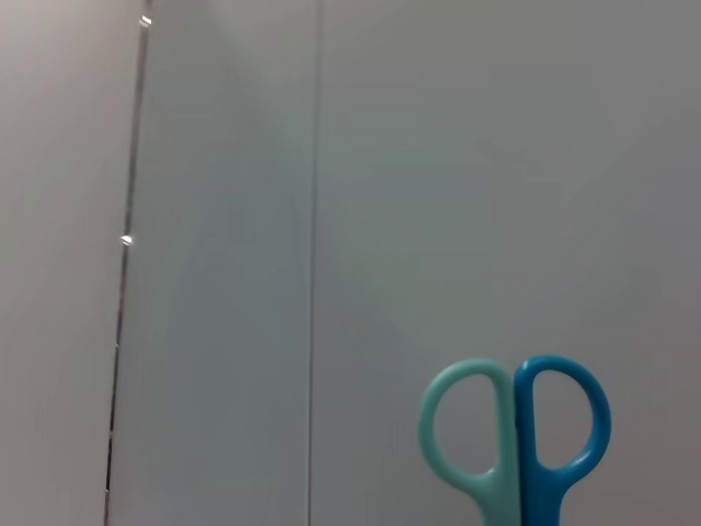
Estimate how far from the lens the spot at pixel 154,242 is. Approx. 82.7cm
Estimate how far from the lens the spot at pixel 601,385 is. Approx. 39.3cm
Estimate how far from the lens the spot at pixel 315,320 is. Approx. 58.5cm
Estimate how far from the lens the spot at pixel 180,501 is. Approx. 71.0cm
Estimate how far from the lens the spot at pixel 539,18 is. Approx. 45.6cm
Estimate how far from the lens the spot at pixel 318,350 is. Approx. 57.8cm
